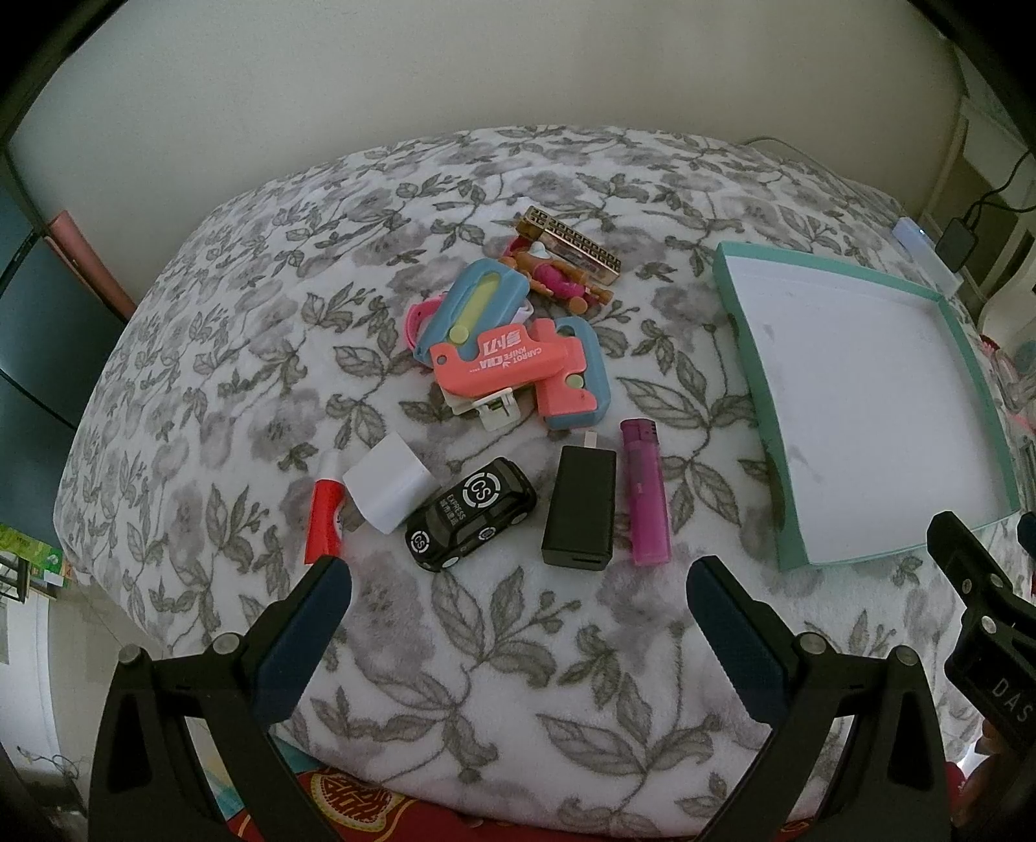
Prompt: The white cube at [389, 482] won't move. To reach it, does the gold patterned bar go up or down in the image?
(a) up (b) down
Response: (b) down

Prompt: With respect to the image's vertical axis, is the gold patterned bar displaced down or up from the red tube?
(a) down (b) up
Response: (b) up

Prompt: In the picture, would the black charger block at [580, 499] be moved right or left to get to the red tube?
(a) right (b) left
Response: (b) left

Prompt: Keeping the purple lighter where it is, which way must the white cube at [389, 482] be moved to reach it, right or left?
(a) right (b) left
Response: (a) right

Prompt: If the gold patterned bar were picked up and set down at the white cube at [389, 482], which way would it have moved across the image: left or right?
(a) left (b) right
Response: (a) left

